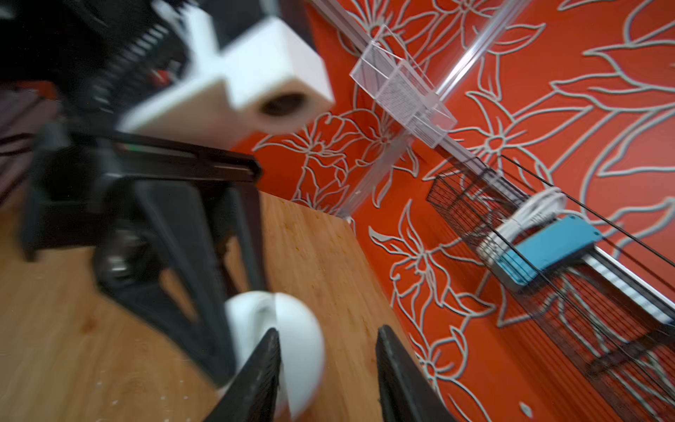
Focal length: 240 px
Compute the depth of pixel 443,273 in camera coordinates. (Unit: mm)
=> 598
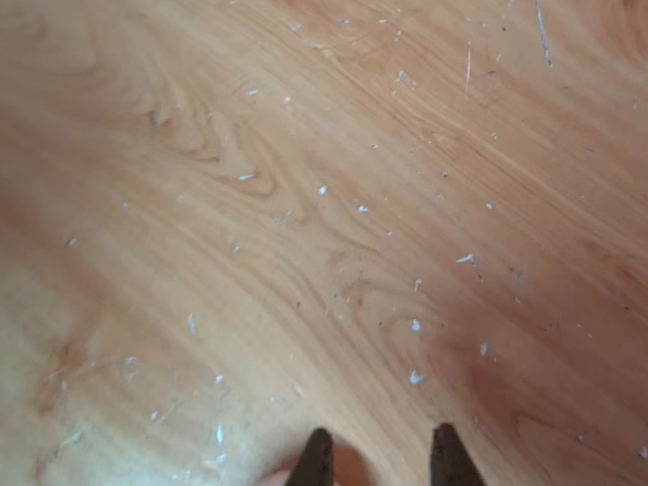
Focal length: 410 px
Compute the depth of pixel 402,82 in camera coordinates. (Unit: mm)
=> 178
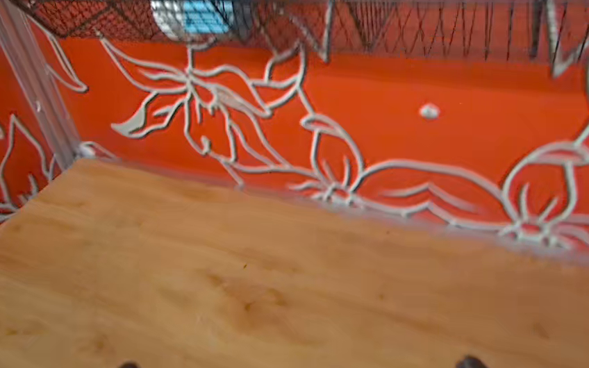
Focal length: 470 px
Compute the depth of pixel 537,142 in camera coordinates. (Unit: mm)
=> 480
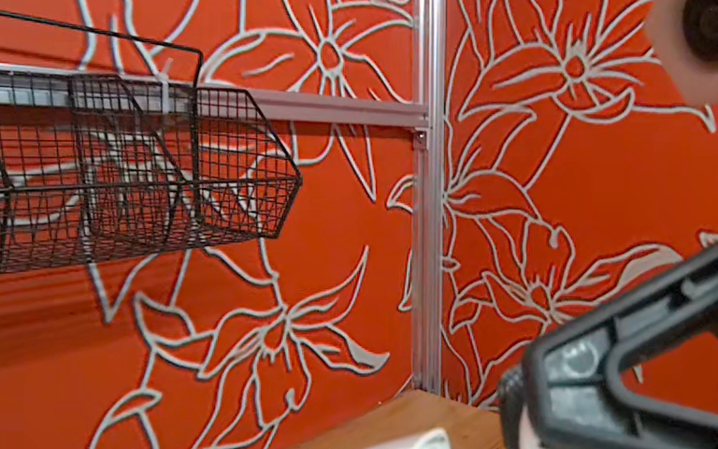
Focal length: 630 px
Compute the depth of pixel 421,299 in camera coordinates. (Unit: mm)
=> 1008
